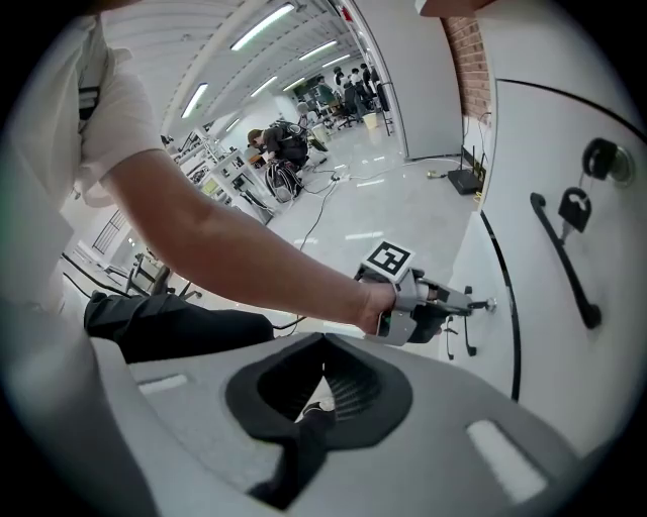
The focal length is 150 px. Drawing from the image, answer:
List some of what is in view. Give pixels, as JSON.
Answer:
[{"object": "small dark drawer handle", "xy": [470, 350]}]

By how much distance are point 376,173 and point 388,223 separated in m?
0.707

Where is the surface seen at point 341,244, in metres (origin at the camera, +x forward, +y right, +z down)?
(0.959, 0.107, -0.066)

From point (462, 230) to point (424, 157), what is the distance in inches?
35.70

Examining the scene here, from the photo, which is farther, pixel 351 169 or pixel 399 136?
pixel 351 169

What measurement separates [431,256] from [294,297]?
726 millimetres

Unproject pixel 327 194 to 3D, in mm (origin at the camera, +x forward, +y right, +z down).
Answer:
(1415, 27, -588)

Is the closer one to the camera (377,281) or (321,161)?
(377,281)

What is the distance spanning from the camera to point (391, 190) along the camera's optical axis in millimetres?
1054

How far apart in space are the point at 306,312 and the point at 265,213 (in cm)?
160.5

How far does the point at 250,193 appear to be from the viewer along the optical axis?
1.427 metres

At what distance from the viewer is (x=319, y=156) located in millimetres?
2181

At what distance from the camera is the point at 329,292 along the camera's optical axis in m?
0.196

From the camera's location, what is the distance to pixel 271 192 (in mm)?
1640

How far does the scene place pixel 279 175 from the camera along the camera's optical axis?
1.489 metres

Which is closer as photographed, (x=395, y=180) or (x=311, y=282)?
(x=311, y=282)

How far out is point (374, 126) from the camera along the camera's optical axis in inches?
92.94

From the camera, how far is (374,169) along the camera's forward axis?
134.1 centimetres
